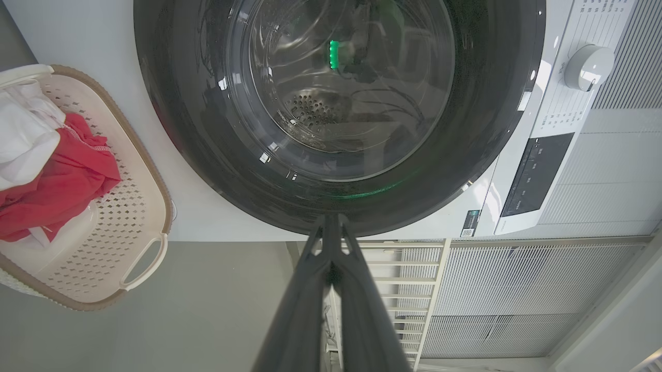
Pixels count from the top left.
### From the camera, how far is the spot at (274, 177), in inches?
15.4

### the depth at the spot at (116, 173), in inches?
14.5

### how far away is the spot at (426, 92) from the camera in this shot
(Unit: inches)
13.3

